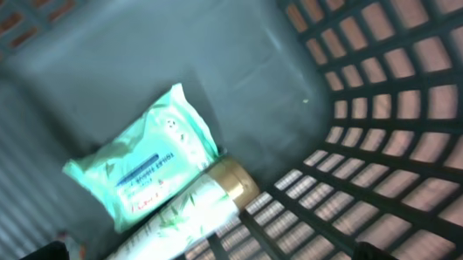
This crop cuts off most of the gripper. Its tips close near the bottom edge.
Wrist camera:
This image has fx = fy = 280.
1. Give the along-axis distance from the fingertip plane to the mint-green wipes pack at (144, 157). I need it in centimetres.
15.1cm.
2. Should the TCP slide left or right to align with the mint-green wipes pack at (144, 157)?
Left.
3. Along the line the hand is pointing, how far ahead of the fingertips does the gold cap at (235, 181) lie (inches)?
5.6in.
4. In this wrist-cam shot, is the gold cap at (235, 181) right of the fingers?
Yes.
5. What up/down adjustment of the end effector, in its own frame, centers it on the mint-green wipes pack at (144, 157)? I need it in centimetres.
Down: 3.6cm.
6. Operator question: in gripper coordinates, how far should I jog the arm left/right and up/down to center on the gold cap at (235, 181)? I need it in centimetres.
Right: 2.6cm; down: 5.4cm.
